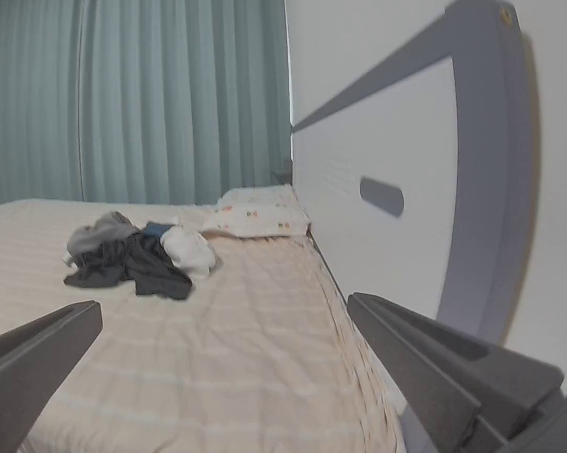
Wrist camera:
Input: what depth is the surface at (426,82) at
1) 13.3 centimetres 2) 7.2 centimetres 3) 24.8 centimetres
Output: 3)
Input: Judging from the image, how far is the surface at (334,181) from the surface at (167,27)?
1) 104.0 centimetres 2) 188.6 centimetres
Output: 2)
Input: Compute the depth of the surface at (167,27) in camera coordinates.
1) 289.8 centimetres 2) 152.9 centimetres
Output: 2)
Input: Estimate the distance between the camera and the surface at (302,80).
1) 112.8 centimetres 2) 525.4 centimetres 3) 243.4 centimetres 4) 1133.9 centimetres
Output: 1)
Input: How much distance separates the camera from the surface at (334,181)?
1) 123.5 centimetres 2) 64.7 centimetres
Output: 2)
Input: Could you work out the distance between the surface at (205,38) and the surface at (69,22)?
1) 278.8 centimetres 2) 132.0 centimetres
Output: 2)
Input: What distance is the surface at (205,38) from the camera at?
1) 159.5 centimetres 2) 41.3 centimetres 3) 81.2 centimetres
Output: 1)
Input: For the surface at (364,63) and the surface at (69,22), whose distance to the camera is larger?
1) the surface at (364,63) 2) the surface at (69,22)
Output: 2)
